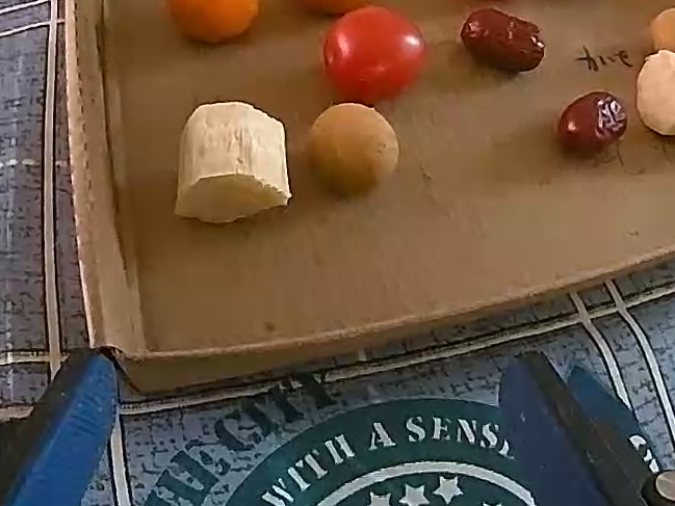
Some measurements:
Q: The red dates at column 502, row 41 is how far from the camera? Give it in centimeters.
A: 22.3
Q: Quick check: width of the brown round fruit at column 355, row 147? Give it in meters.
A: 0.026
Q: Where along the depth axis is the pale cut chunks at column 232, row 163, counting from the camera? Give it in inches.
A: 6.6
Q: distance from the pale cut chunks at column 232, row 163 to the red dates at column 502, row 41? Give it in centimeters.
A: 11.8
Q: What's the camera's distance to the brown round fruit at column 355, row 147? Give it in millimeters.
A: 185
